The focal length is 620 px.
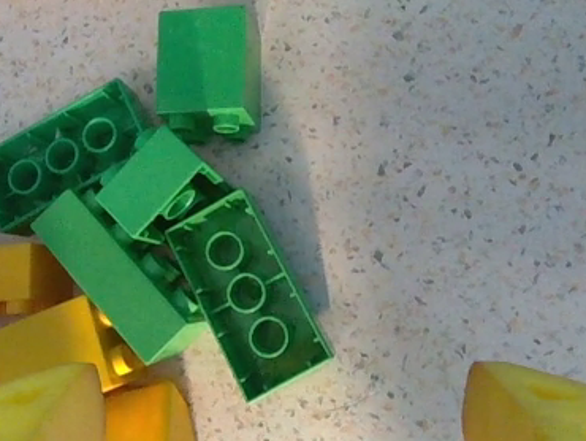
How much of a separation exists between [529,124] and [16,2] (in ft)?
0.71

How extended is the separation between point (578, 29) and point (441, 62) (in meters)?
0.05

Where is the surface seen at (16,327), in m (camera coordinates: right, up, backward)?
(-0.092, -0.036, -0.207)

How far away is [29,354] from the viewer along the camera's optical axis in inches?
8.09

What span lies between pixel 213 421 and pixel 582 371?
0.416 feet

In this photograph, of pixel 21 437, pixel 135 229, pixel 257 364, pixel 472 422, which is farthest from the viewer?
pixel 257 364

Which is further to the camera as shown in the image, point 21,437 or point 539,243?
point 539,243

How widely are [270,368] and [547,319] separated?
0.10 meters

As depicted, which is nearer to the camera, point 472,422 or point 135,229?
point 472,422

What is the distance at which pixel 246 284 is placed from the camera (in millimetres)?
215

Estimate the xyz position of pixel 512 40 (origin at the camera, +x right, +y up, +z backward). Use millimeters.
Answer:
(82, 67, -228)

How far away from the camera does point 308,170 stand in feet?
0.76

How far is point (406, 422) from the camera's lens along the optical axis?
0.22 metres

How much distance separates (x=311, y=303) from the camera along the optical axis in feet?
0.74

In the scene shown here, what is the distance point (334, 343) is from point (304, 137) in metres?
0.08

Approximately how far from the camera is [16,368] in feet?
0.67

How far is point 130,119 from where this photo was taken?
0.23 m

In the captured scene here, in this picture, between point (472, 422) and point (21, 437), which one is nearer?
point (21, 437)

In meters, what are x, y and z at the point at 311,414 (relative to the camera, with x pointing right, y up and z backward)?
(0.006, -0.067, -0.222)

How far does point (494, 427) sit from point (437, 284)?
0.456 feet

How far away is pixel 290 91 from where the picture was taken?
0.24 meters

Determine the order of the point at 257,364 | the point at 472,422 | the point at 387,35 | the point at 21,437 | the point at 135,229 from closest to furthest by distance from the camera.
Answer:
the point at 21,437 < the point at 472,422 < the point at 135,229 < the point at 257,364 < the point at 387,35

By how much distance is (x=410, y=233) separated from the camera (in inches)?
8.87
